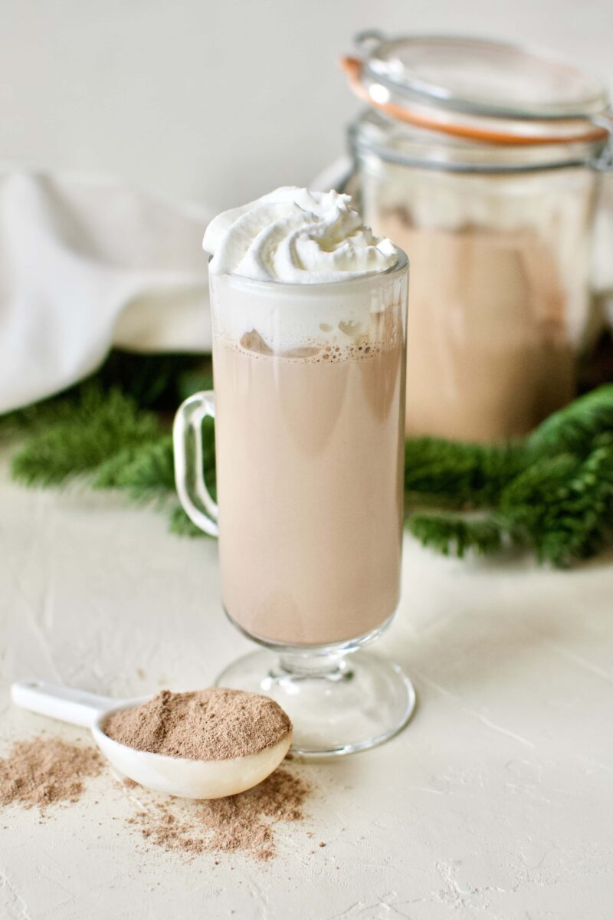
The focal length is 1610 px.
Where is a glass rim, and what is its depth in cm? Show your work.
Location: (319, 285)
Opposite edges: (211, 277), (407, 268)
Apparent size = √((407 - 211)² + (277 - 268)²) = 196 px
True size ≈ 6.1 cm
Depth = focal length · true size / apparent size = 1610 · 6.1 / 196 = 50.1 cm
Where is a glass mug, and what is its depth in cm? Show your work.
Location: (306, 493)
Opposite edges: (291, 284), (324, 750)
Apparent size = √((324 - 291)² + (750 - 284)²) = 467 px
True size ≈ 15.5 cm
Depth = focal length · true size / apparent size = 1610 · 15.5 / 467 = 53.4 cm
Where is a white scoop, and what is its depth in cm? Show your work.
Location: (143, 760)
Opposite edges: (11, 691), (257, 783)
Apparent size = √((257 - 11)² + (783 - 691)²) = 263 px
True size ≈ 8.3 cm
Depth = focal length · true size / apparent size = 1610 · 8.3 / 263 = 50.8 cm
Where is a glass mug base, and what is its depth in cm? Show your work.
Location: (329, 694)
Opposite edges: (222, 671), (411, 714)
Apparent size = √((411 - 222)² + (714 - 671)²) = 194 px
True size ≈ 6.9 cm
Depth = focal length · true size / apparent size = 1610 · 6.9 / 194 = 57.3 cm
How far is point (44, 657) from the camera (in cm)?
59.5
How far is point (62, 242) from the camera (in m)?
0.78
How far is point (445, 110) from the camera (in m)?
0.69
